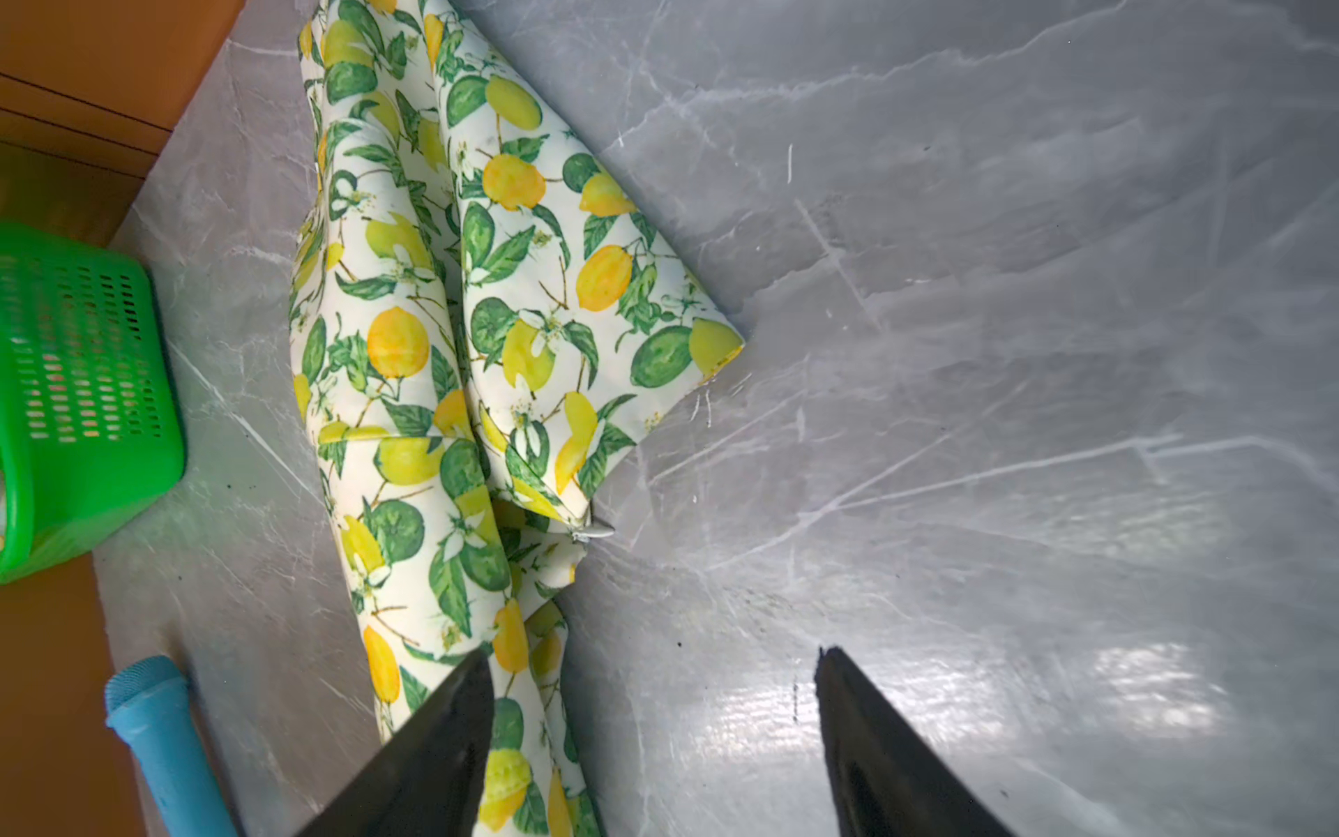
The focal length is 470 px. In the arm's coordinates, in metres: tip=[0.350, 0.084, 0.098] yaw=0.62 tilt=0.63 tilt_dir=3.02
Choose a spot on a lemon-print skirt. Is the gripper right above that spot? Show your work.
Lemon-print skirt: pixel (504, 326)
Where the gripper would land: (769, 547)
Gap right in the picture ≈ -0.090 m
Gap up in the picture ≈ 0.074 m
Picture right, in the arm's axes = (cos(yaw), sin(yaw)) = (cos(0.62), sin(0.62)) = (0.814, 0.581)
Picture up, in the arm's axes = (-sin(yaw), cos(yaw)) = (-0.581, 0.814)
Move = gap right × picture right + gap up × picture up = -0.090 × (0.814, 0.581) + 0.074 × (-0.581, 0.814) = (-0.116, 0.008) m
Target = tip + move = (0.350, 0.084) + (-0.116, 0.008) = (0.234, 0.092) m
Length of the move = √((-0.116)² + 0.008²) = 0.116 m
Lined up (within 0.02 m)? 0.116 ≥ 0.02, so no
